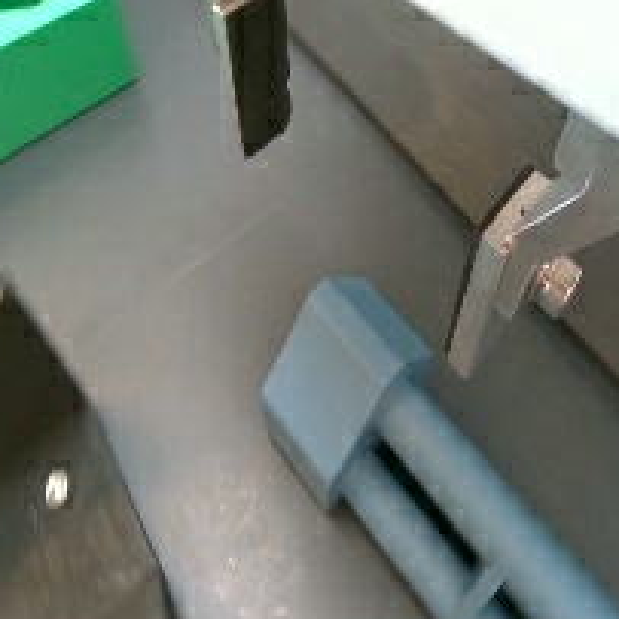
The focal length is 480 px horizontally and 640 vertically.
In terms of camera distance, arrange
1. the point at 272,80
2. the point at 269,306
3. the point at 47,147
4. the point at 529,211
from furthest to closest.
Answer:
the point at 47,147 > the point at 269,306 > the point at 272,80 > the point at 529,211

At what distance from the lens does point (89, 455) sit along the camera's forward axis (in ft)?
0.711

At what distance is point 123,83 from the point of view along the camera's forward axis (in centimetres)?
34.2

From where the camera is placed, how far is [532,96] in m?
0.244

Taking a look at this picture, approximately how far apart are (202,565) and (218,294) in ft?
0.349

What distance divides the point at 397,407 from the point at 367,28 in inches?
8.60

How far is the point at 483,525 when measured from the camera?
15.6 cm

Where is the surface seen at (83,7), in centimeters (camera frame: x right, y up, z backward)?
(-14.0, 14.1, -30.1)

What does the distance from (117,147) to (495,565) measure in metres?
0.286

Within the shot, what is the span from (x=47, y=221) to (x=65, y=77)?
77mm

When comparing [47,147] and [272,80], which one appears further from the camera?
[47,147]

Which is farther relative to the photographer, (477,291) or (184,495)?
(184,495)

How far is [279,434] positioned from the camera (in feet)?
0.666

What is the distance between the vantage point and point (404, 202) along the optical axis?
0.286m

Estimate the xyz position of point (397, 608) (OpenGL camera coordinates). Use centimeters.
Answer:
(3.6, -9.1, -18.9)

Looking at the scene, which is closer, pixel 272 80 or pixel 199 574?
pixel 272 80

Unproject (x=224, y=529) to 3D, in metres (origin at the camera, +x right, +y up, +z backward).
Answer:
(-0.037, -0.071, -0.207)

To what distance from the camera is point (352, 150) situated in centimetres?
30.7

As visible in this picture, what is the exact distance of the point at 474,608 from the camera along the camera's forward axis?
0.163m

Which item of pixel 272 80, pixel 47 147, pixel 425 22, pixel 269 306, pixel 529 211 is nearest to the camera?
pixel 529 211

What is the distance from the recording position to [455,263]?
0.264 metres

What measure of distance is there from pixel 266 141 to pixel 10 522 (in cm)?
16.2
